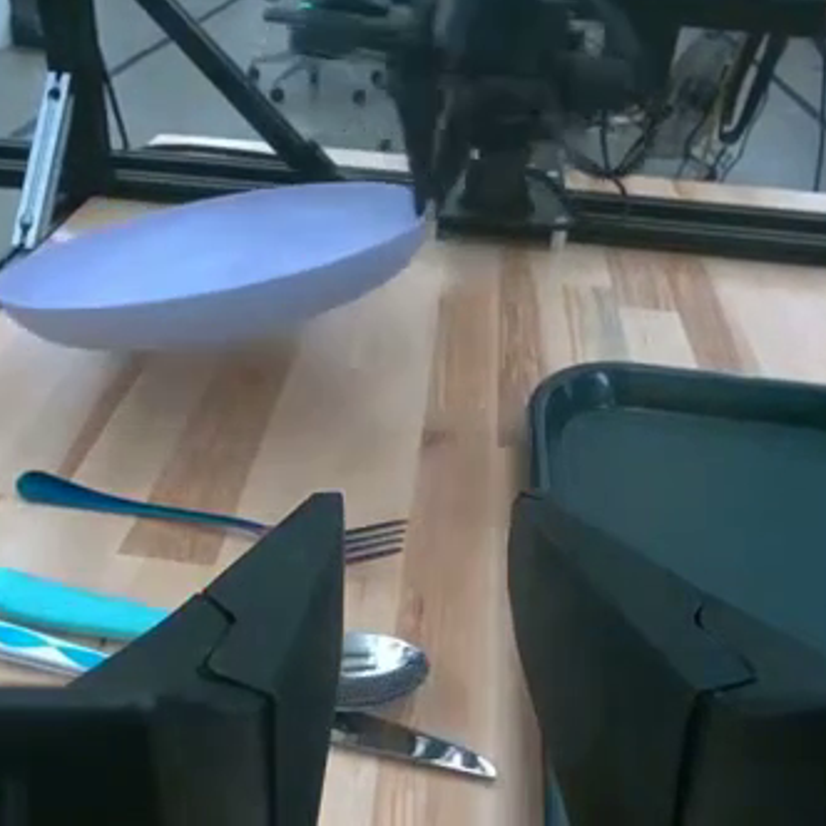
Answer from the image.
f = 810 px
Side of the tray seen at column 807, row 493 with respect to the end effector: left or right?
Right, judging by the image.
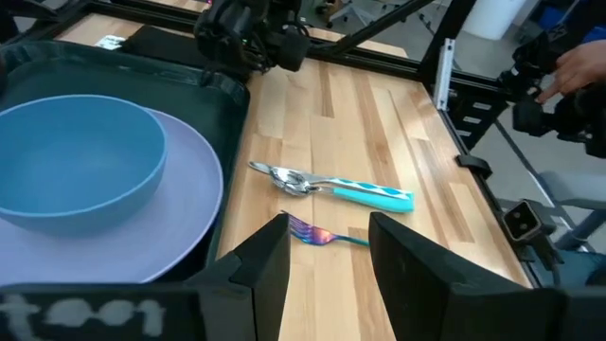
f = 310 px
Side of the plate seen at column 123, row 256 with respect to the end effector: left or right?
Left, judging by the image.
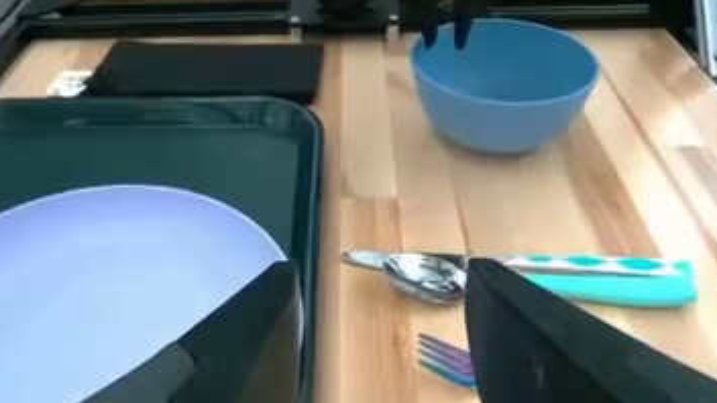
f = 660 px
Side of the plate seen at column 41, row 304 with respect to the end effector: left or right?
Left, judging by the image.
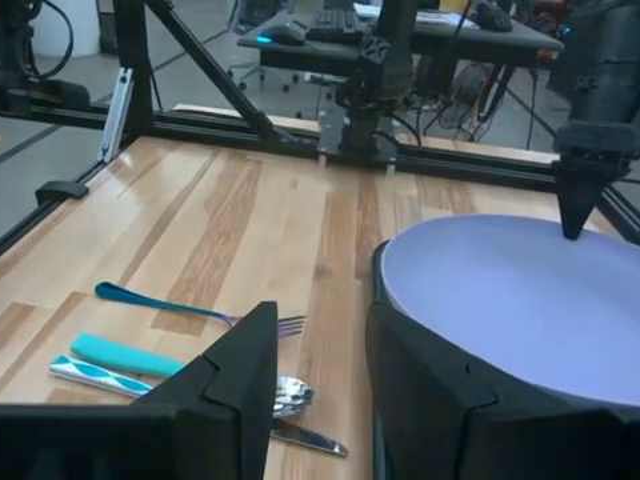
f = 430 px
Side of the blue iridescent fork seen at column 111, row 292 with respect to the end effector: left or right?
Left, judging by the image.
